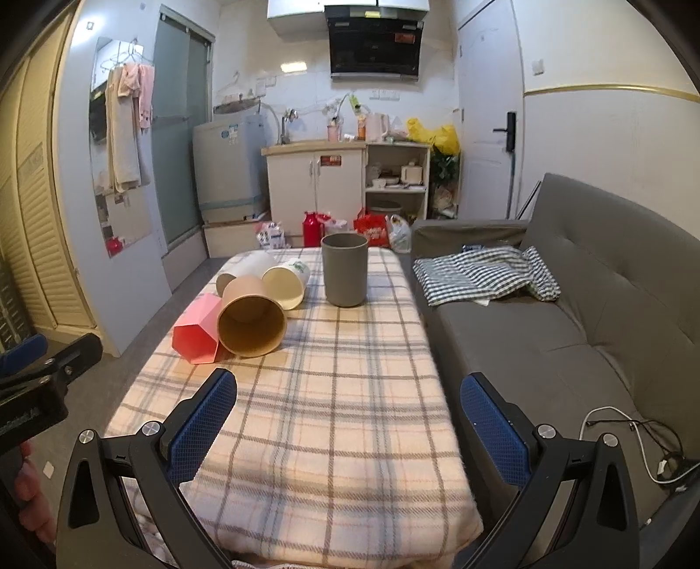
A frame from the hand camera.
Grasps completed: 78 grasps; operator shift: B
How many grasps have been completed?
78 grasps
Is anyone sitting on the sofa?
No, nobody is sitting on the sofa.
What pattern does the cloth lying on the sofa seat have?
Dark and white checks
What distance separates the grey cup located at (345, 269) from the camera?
39 centimetres
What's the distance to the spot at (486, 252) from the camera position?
93 centimetres
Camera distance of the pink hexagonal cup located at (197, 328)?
29 centimetres
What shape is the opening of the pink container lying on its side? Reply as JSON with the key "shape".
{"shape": "hexagon"}
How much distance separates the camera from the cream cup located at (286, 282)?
41 centimetres
